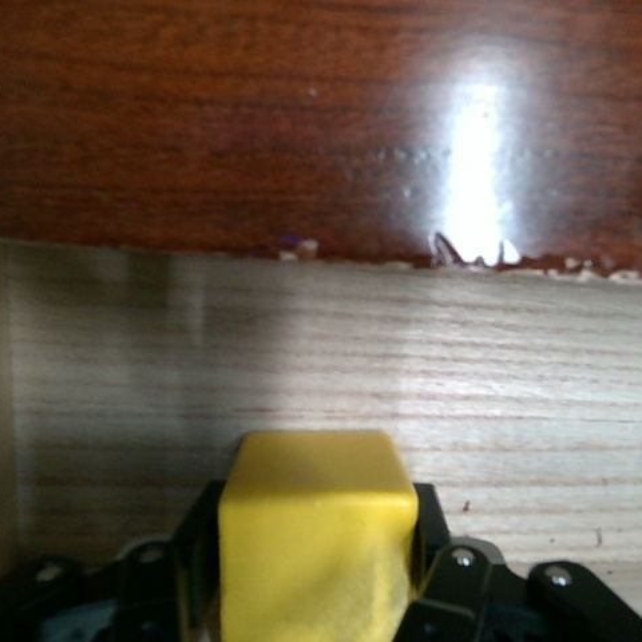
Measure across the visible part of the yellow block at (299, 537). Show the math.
True span ~ 4.8 cm
Endpoints: (220, 537), (412, 537)
Span in pixels = 412 - 220 = 192 px
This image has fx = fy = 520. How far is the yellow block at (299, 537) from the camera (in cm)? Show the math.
Distance from the camera = focal length * true span / span in pixels = 520 * 4.8 / 192 = 13.0 cm
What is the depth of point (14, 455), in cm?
16.3
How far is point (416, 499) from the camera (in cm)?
13.2
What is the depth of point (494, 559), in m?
0.12
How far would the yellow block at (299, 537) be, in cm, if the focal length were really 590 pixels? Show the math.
Distance from the camera = focal length * true span / span in pixels = 590 * 4.8 / 192 = 14.8 cm
